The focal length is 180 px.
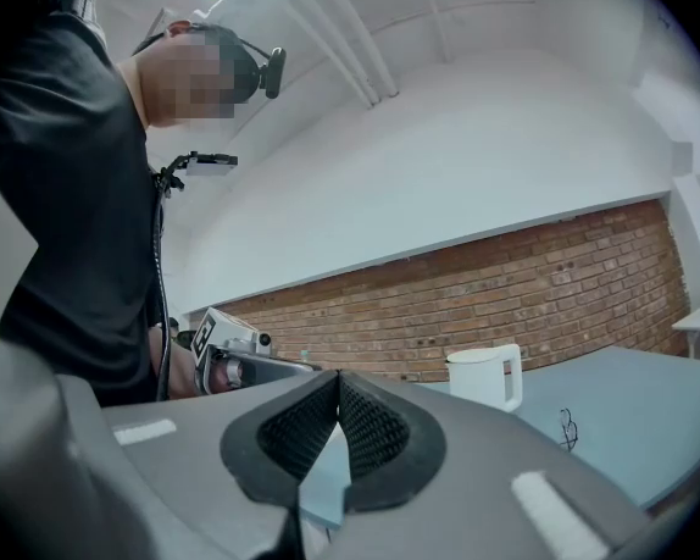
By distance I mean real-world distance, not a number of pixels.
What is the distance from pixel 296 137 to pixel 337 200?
1168mm

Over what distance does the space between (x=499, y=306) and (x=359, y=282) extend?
0.773 meters

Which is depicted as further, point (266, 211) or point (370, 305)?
point (266, 211)

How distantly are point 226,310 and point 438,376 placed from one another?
2.169m

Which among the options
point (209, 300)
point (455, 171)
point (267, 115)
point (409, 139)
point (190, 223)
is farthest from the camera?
point (190, 223)

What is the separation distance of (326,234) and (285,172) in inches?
36.87

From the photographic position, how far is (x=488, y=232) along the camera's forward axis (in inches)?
29.08

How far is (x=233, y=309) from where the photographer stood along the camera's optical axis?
180.1 cm

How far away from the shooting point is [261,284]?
1396mm

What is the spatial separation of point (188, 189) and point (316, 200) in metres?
2.349

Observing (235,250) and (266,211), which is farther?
(235,250)

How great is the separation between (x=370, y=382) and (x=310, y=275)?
43.52 inches

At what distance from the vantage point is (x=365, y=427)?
2.90 inches

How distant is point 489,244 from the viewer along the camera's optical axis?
0.813m

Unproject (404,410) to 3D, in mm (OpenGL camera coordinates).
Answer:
(21, -50, -62)

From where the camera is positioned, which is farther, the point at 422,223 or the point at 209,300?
the point at 209,300

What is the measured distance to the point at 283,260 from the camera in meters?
1.312

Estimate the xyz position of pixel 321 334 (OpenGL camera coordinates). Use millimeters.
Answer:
(-190, -367, -1190)

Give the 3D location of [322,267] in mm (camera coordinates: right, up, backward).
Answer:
(-169, 76, -1122)

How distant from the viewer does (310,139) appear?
4.850 feet

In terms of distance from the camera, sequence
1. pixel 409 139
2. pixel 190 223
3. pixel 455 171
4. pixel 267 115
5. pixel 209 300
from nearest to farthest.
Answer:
pixel 455 171, pixel 409 139, pixel 267 115, pixel 209 300, pixel 190 223

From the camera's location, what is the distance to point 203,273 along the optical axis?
2117 millimetres

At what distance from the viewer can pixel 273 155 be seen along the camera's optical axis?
1.753 meters
